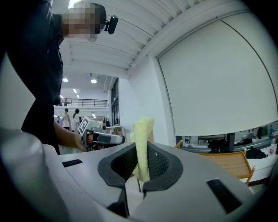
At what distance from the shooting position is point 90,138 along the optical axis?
0.169 meters

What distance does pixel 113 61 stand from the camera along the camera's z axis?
1.616 metres

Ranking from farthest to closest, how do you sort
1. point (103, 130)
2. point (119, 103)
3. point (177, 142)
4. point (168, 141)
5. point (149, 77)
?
point (119, 103) → point (149, 77) → point (177, 142) → point (168, 141) → point (103, 130)

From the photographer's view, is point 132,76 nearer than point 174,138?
No

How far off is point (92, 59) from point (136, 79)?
1.417 meters

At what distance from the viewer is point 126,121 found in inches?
93.19

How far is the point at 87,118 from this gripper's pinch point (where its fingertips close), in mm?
210

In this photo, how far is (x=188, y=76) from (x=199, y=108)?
53.6 centimetres

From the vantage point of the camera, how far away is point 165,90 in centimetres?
119.9

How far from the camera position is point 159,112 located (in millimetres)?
1119

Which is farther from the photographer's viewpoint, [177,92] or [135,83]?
[135,83]

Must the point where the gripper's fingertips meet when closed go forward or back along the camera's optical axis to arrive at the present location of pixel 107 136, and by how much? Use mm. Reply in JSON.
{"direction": "forward", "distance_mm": 69}

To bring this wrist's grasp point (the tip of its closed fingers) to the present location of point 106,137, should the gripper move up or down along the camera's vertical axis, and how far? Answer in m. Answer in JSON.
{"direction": "down", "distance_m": 0.026}

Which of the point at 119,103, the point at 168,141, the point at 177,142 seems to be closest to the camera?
the point at 168,141

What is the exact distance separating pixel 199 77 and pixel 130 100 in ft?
5.872

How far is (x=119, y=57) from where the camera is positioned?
61.12 inches

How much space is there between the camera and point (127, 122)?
88.58 inches

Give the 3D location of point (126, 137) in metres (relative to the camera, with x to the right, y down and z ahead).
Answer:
(-0.459, 0.802, 1.829)

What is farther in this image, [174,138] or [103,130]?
[174,138]

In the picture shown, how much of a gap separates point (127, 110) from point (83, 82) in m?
5.338

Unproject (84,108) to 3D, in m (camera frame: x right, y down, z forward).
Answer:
(-5.630, -0.179, 5.224)

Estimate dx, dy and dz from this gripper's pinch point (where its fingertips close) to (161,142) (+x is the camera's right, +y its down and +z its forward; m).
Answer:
(0.349, 0.517, 0.957)

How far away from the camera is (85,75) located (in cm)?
373.9

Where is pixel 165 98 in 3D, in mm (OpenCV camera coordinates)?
(409, -210, 1127)

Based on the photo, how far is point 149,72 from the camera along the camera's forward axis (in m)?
1.325

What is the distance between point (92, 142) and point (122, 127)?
265.4 cm

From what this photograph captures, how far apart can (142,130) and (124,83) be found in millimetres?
2858
